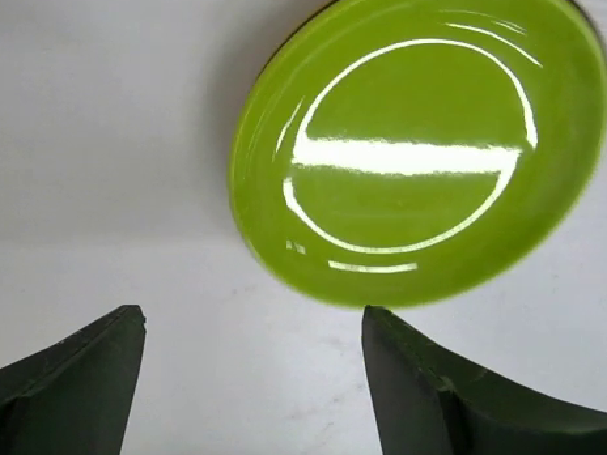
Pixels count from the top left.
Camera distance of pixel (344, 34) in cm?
Approximately 18.2 cm
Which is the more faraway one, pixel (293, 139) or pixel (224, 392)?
Pixel (224, 392)
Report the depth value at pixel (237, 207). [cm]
Approximately 21.3 cm
